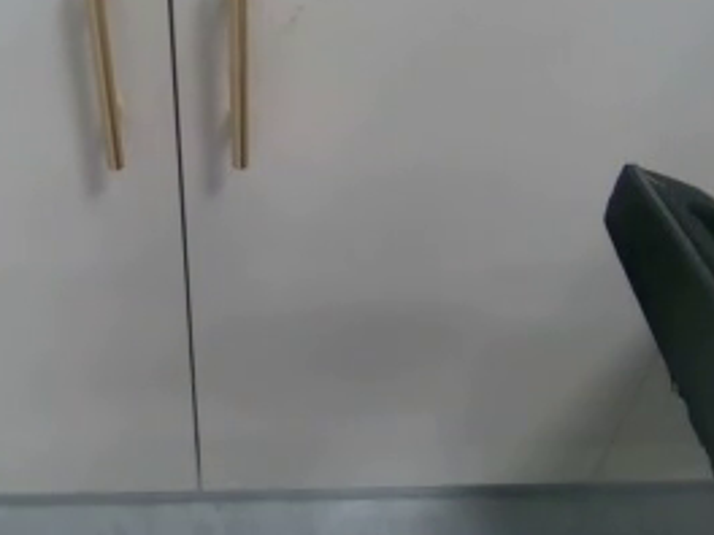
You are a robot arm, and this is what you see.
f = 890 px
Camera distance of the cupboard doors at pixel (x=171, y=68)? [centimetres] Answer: The cupboard doors at pixel (x=171, y=68) appears at a camera distance of 51.3 centimetres.
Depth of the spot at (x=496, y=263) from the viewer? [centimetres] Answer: The spot at (x=496, y=263) appears at a camera distance of 68.3 centimetres.
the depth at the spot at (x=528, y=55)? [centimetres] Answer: The distance between the lens and the spot at (x=528, y=55) is 54.7 centimetres.
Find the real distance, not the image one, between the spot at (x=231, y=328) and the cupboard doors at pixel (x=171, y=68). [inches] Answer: The 3D distance between the spot at (x=231, y=328) and the cupboard doors at pixel (x=171, y=68) comes to 9.7 inches.
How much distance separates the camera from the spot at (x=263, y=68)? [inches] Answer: The z-distance from the camera to the spot at (x=263, y=68) is 20.6 inches.
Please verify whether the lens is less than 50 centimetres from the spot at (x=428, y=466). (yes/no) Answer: no
